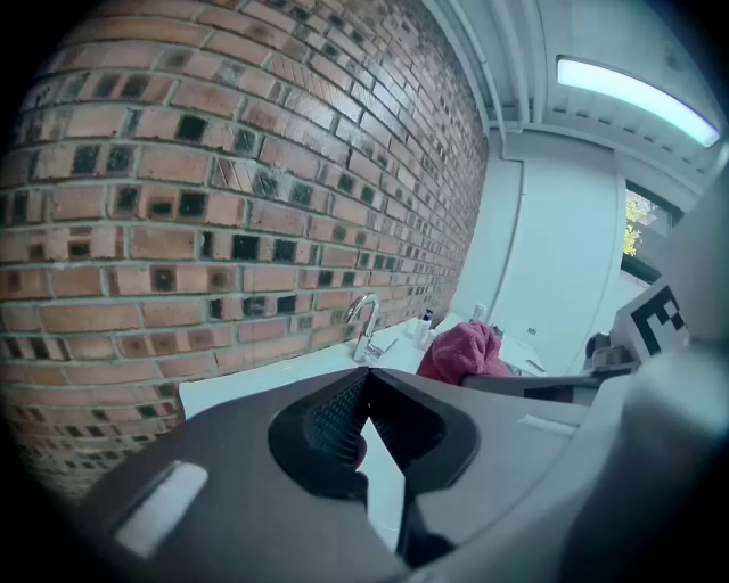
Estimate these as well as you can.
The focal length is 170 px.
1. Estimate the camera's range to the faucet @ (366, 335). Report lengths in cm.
Roughly 53.6 cm from the viewpoint.
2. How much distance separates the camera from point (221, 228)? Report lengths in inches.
8.8 in from the camera.
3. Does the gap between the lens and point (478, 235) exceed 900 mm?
Yes.
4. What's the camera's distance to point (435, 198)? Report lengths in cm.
Depth: 68.3 cm.
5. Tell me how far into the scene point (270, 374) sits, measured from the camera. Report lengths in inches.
Roughly 14.5 in.
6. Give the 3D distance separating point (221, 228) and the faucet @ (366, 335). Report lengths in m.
I'd say 0.464 m.
